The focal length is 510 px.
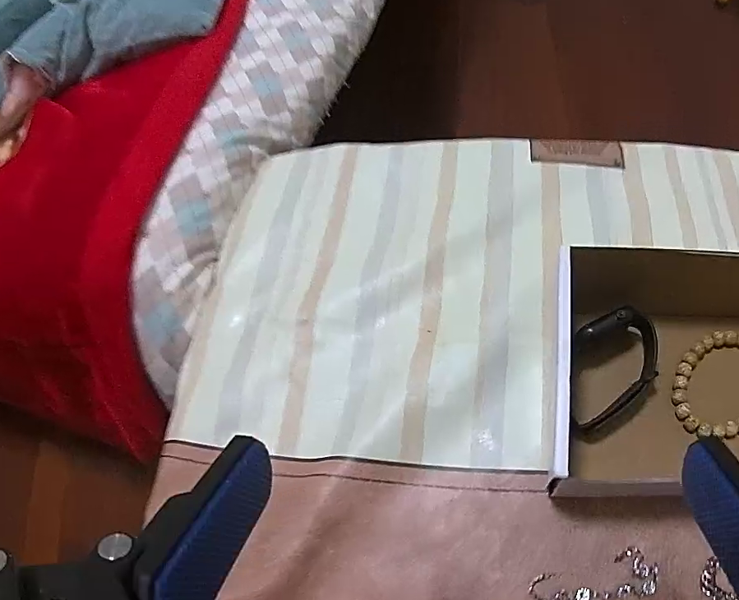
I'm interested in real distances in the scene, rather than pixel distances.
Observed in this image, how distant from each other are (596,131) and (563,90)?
0.523 ft

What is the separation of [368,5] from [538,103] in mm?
572

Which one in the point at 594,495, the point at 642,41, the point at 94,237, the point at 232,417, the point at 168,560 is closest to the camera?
the point at 168,560

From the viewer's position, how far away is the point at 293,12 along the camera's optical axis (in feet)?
1.809

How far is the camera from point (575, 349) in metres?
0.264

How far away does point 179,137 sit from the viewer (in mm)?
422

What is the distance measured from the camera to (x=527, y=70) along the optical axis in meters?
1.099

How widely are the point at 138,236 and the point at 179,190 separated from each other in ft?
0.177

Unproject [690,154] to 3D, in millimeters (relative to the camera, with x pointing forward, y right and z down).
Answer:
(332, 253, -120)

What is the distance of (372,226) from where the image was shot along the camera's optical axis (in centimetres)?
36.7

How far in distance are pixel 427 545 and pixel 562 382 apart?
0.393 ft

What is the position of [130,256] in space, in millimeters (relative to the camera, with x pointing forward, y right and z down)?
(361, -189, -32)

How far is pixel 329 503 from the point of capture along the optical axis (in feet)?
0.895

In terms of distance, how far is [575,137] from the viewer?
3.142 feet

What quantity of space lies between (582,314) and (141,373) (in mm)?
336

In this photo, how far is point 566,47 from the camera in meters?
1.122

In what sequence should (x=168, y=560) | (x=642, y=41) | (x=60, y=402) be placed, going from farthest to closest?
(x=642, y=41) > (x=60, y=402) > (x=168, y=560)

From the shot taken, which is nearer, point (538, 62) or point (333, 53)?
point (333, 53)

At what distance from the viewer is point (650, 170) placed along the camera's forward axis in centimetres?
33.3

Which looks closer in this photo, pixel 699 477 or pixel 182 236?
pixel 699 477

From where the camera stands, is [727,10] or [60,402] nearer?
[60,402]

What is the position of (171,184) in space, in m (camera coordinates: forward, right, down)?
(0.398, -0.171, -0.095)

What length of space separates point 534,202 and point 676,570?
0.262 m
